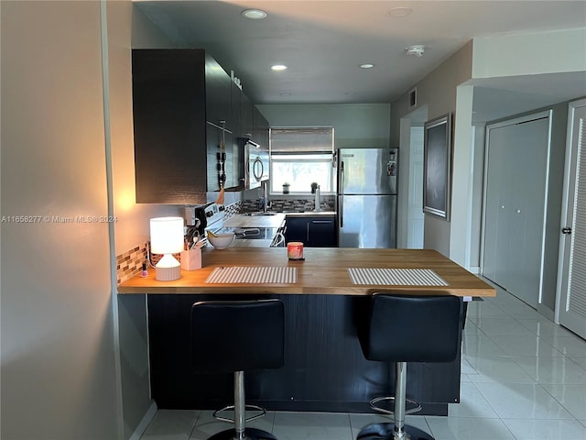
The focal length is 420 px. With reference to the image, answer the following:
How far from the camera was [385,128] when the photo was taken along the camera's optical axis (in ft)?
19.7

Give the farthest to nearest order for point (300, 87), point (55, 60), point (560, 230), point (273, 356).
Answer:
point (300, 87), point (560, 230), point (273, 356), point (55, 60)

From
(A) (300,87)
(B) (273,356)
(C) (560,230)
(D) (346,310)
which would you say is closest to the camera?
(B) (273,356)

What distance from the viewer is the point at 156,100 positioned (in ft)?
7.34

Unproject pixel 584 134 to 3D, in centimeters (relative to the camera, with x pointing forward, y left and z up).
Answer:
(360, -249, 73)

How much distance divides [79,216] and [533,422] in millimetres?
2668

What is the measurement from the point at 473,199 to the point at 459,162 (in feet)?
8.58

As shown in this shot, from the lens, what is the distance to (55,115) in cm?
157

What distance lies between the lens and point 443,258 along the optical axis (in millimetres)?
2783

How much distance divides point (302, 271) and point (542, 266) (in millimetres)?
3126

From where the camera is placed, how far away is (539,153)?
14.2ft

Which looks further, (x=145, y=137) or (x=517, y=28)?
(x=517, y=28)

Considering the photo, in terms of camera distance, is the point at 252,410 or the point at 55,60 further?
the point at 252,410

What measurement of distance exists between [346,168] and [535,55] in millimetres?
2832

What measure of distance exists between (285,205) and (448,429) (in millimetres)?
4279

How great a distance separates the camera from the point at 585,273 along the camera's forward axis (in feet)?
11.8

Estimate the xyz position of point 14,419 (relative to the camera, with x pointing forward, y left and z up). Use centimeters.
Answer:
(137, 91, -65)

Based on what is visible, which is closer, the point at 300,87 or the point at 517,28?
the point at 517,28

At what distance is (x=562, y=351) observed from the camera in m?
3.40

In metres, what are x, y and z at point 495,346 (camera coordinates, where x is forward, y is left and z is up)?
(3.50, -1.69, -1.05)

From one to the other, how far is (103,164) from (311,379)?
1657mm

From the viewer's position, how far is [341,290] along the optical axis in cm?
205

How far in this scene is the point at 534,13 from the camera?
2479 mm
